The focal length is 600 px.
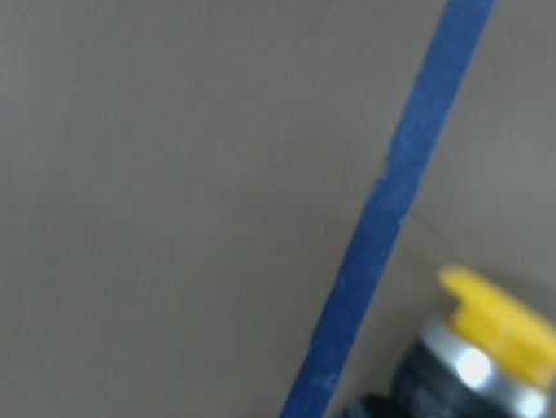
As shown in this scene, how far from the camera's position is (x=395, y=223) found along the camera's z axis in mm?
138

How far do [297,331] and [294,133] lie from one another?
46mm

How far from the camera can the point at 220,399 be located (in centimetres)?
14.1

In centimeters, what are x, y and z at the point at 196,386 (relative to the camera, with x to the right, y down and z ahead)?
(-1.9, 4.1, 14.0)

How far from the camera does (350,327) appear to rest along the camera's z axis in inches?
5.51

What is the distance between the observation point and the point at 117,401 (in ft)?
0.46

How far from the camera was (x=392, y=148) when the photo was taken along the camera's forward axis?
0.14 metres

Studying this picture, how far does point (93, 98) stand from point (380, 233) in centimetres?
6.9

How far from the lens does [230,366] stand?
140mm

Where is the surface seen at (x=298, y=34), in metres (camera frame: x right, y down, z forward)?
(0.005, -0.038, 0.133)

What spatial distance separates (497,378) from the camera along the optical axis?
0.397 ft

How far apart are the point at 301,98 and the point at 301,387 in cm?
6.7

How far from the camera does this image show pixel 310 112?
0.441 ft

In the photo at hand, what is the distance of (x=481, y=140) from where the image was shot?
137 millimetres

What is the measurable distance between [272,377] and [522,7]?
0.333 ft

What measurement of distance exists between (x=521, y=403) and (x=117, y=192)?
0.10 m

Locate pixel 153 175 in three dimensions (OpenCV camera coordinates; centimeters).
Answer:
(-2.7, -0.7, 13.4)

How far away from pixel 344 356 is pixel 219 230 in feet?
0.14
